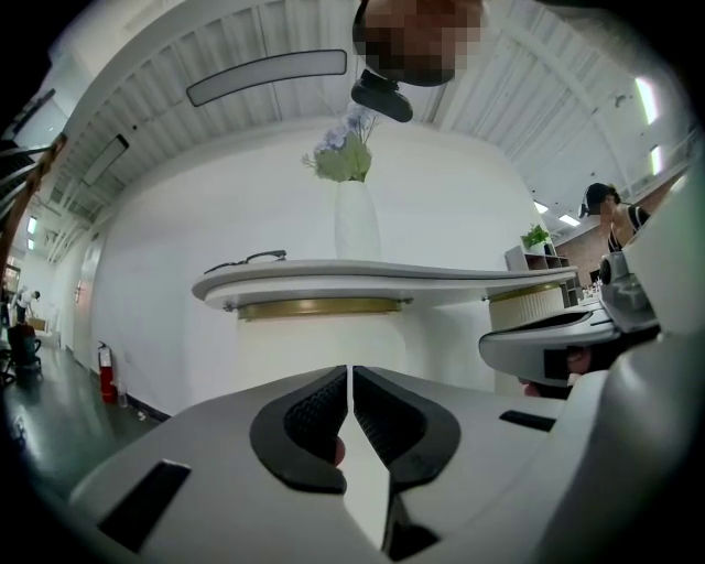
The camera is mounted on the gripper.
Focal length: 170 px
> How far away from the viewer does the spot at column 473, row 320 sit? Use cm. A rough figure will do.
About 78 cm.
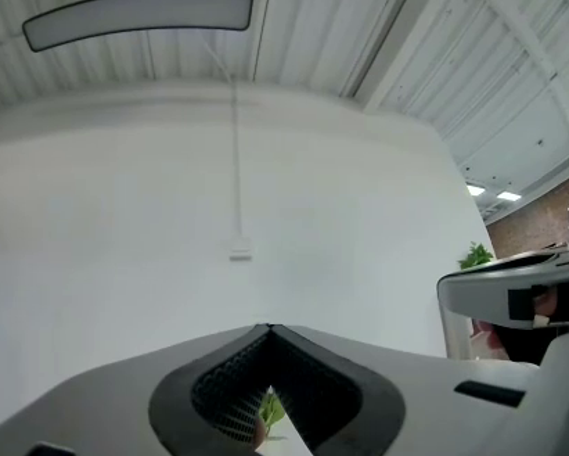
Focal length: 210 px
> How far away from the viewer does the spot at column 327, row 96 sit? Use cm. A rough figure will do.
About 148 cm.
